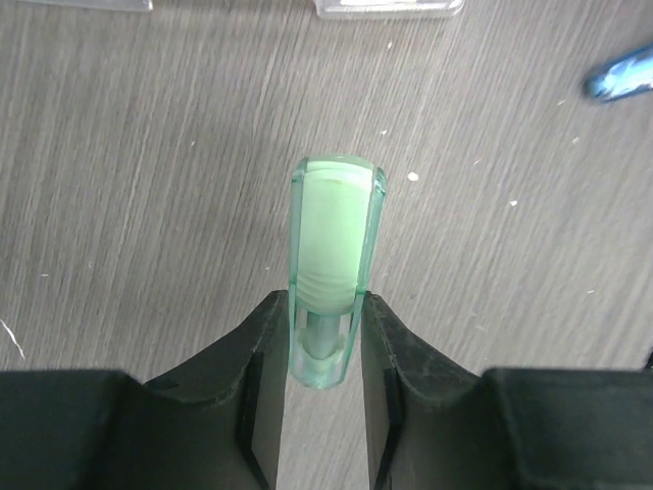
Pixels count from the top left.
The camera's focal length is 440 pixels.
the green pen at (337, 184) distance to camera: 12 cm
